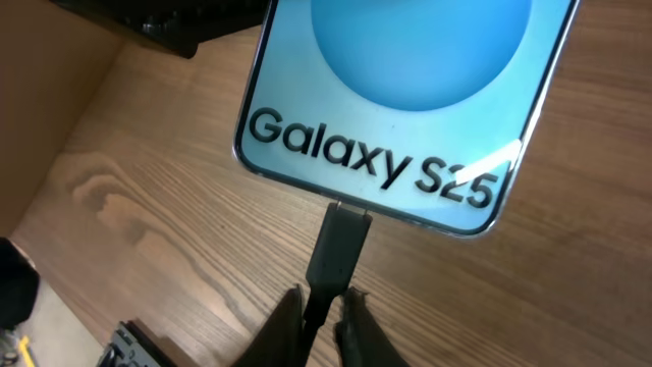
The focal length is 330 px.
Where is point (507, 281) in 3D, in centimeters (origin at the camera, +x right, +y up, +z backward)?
(17.9, -9.6, -31.8)

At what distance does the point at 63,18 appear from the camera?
0.61 meters

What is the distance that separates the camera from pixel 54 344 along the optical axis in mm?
1718

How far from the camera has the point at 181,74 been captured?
1.966 feet

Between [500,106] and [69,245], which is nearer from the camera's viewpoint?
[500,106]

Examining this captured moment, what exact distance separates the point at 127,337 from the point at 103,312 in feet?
0.28

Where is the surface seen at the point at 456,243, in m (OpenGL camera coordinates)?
(0.141, -0.064, -0.345)

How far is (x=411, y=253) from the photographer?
360mm

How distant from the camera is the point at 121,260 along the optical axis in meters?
0.52

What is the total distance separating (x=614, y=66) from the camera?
0.34m

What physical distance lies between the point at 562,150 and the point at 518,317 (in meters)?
0.17

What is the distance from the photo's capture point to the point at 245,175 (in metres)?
0.47

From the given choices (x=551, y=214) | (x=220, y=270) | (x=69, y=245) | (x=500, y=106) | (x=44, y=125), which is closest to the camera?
(x=500, y=106)

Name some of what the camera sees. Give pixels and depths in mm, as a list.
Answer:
- thin black charger (338, 245): 87 mm

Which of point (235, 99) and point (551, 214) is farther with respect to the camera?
point (235, 99)

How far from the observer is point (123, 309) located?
0.49m

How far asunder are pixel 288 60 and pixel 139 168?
57.5 centimetres

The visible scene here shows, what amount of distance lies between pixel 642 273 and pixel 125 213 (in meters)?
0.66
